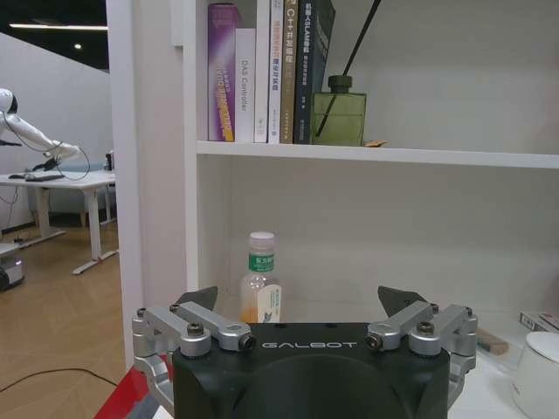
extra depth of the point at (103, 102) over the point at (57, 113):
85 centimeters
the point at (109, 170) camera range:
395 centimeters
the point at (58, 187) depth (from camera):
283 centimeters
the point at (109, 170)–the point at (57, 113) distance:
122 centimeters
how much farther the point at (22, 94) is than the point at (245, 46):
333 centimeters
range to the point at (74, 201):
406 centimeters
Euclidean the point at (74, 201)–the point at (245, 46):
428 centimeters
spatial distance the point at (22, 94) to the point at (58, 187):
186 centimeters
